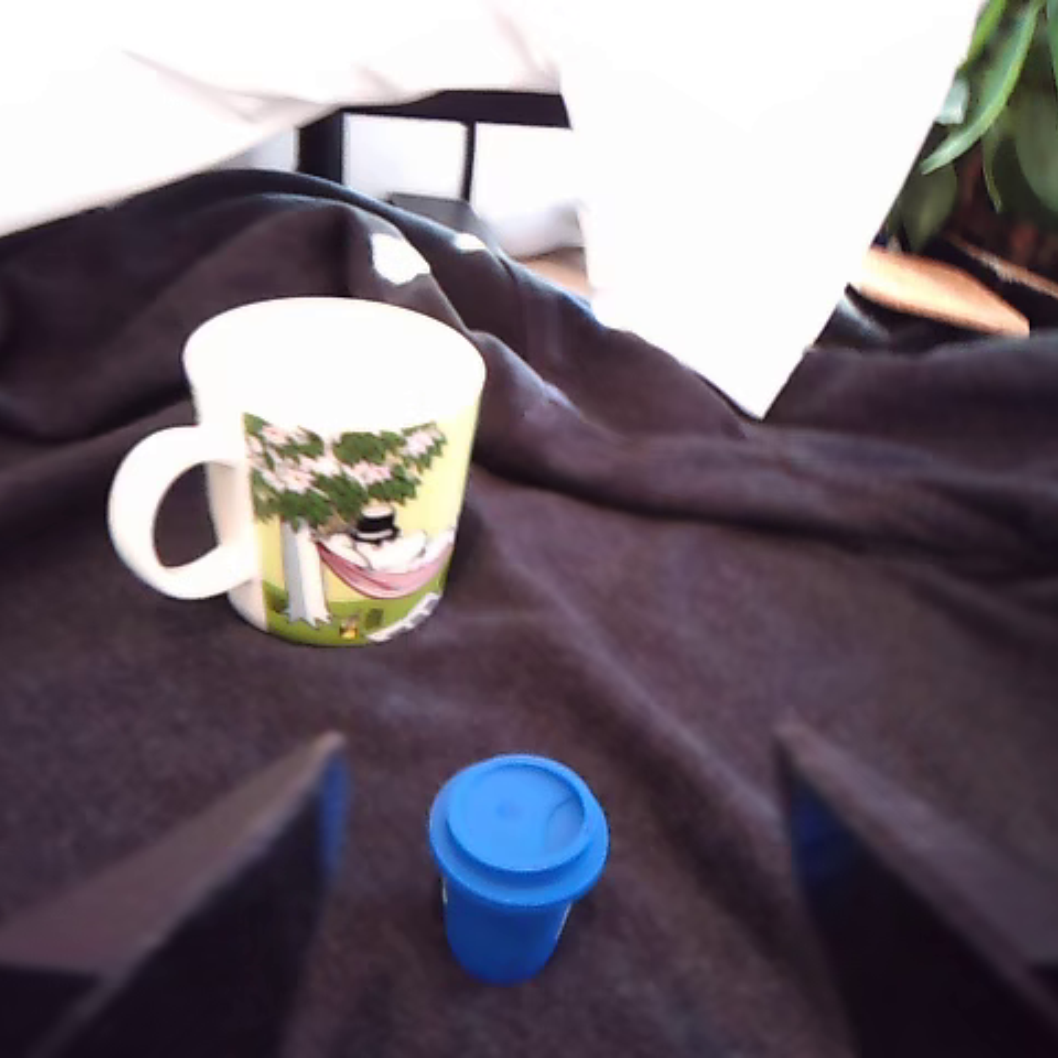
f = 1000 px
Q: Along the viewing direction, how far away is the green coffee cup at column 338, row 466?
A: Approx. 25.6 cm
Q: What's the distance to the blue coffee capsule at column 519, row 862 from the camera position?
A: Approx. 18.9 cm
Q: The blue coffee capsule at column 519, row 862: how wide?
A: Approx. 3.4 cm
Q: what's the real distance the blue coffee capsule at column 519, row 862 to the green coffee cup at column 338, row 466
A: Approx. 11.4 cm
